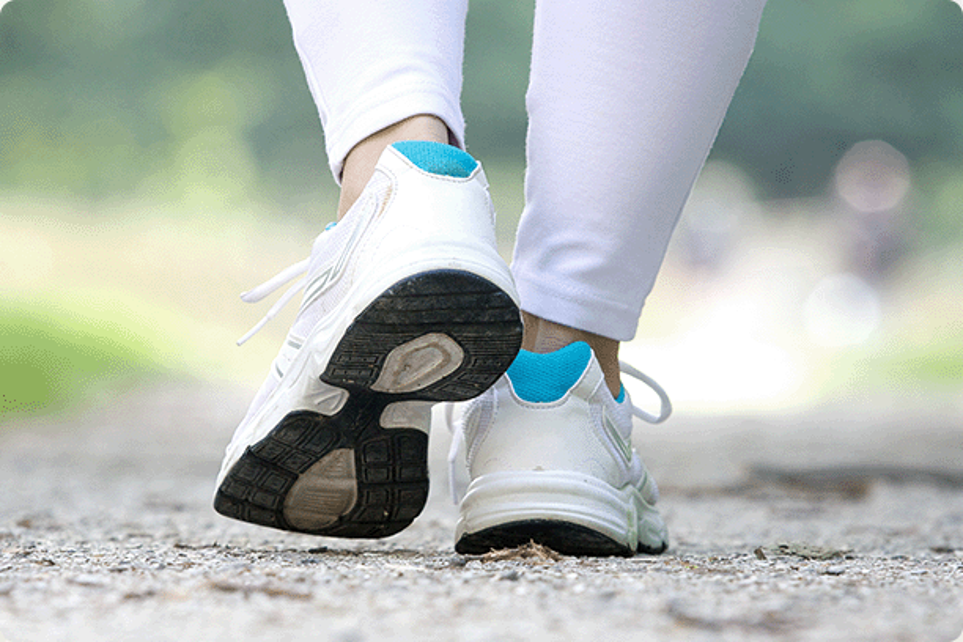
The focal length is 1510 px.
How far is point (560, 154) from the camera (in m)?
0.644
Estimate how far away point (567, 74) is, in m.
0.639
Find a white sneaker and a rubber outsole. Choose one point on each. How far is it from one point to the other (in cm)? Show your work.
White sneaker: pixel (375, 353), depth ≈ 57.8 cm
Rubber outsole: pixel (368, 400), depth ≈ 61.1 cm
Gap in the image plane ≈ 2.0 cm
Depth gap = 61.1 - 57.8 = 3.3 cm
Total distance = √(gap in the image plane² + depth gap²) = √(2.0² + 3.3²) = 3.9 cm
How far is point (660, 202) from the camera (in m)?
0.645
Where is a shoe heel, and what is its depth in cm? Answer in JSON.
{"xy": [430, 339], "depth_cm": 57.5}
